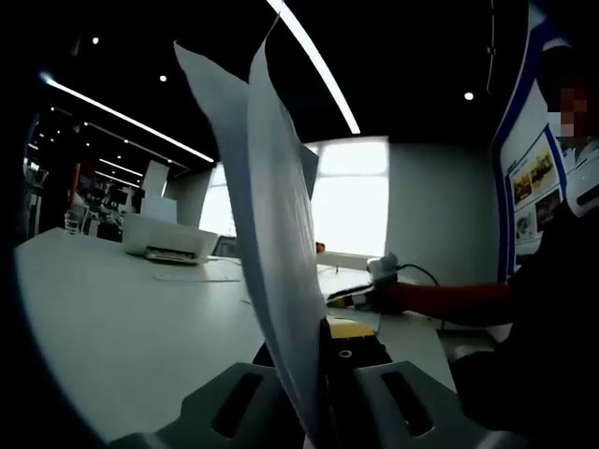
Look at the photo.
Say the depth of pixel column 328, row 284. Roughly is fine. ~84 centimeters
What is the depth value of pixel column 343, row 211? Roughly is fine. ~270 centimeters
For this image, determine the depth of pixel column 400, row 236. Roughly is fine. ~229 centimeters
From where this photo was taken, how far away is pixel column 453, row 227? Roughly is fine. ~199 centimeters
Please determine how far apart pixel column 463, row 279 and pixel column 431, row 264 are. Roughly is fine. ~48 centimeters
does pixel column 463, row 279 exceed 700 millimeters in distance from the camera yes
